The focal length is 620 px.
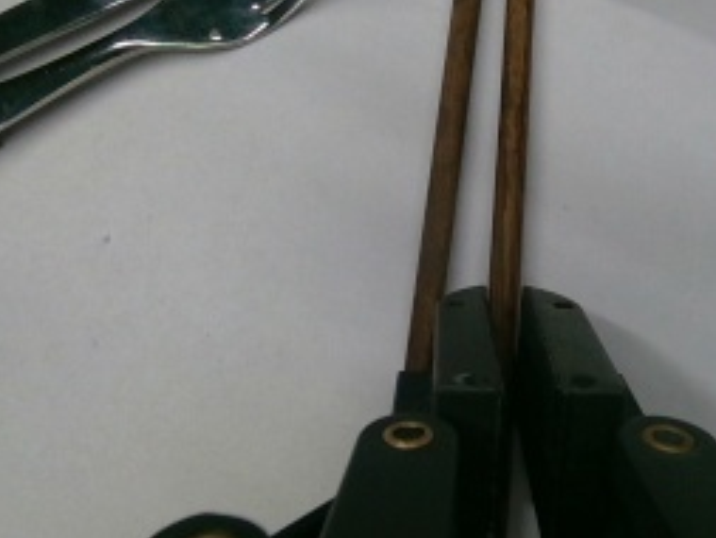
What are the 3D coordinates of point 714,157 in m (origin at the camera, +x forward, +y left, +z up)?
(0.119, -0.074, 0.023)

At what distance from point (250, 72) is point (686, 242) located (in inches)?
3.96

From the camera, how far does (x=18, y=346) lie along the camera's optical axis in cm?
12.7

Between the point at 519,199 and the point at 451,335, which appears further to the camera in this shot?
the point at 519,199

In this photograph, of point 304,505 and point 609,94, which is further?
point 609,94

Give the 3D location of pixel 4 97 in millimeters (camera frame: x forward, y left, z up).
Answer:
(146, 76, 37)

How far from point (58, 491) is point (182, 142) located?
0.07 meters

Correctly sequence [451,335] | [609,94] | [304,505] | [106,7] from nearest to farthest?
[451,335] < [304,505] < [609,94] < [106,7]

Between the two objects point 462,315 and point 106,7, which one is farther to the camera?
point 106,7

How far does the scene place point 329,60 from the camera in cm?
14.2

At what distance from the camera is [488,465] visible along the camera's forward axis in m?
0.07

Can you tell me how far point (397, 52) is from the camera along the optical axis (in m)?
0.14

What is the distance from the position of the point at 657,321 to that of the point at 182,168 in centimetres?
10.1

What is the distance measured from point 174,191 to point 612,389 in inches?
3.90

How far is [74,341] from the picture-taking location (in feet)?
0.41

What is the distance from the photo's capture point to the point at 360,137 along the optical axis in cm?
13.3

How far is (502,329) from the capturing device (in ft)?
0.31

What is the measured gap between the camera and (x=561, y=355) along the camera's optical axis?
0.08 m

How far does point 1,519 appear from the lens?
0.11 meters

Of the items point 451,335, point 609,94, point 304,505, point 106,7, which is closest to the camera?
point 451,335

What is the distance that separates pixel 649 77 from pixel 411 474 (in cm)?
10.9

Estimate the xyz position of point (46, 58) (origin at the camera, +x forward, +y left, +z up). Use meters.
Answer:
(0.156, 0.072, 0.049)

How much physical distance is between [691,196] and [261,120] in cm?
9.2
